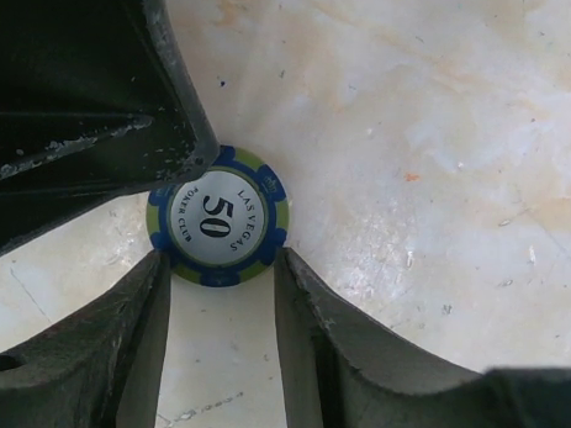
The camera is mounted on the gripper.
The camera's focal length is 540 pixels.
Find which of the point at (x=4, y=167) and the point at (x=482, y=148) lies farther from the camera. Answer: point at (x=482, y=148)
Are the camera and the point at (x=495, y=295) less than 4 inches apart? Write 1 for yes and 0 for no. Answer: 0
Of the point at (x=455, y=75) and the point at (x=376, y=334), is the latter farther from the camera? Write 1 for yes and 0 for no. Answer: 0
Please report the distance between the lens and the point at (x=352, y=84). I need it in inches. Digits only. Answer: 5.9
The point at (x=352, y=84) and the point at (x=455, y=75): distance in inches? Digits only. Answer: 1.1
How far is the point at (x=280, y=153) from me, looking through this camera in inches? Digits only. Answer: 5.9
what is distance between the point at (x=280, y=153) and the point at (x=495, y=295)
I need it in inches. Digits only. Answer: 2.9
